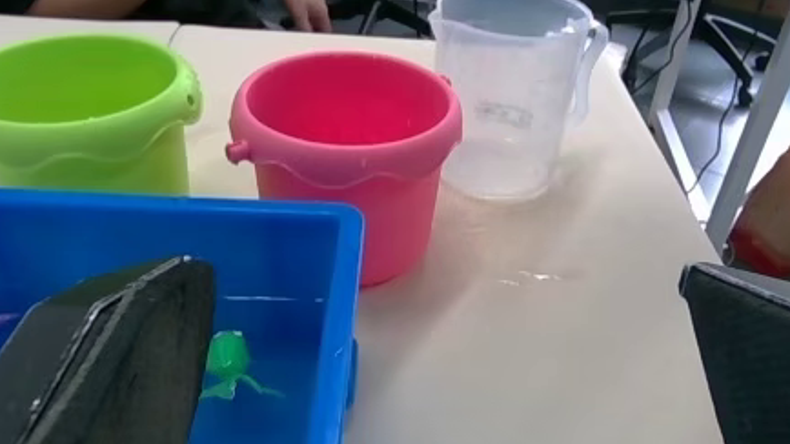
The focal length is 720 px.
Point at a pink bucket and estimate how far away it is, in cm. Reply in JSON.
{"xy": [352, 151], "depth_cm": 30.3}
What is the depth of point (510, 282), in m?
0.394
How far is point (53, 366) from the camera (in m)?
0.063
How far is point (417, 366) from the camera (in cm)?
33.7
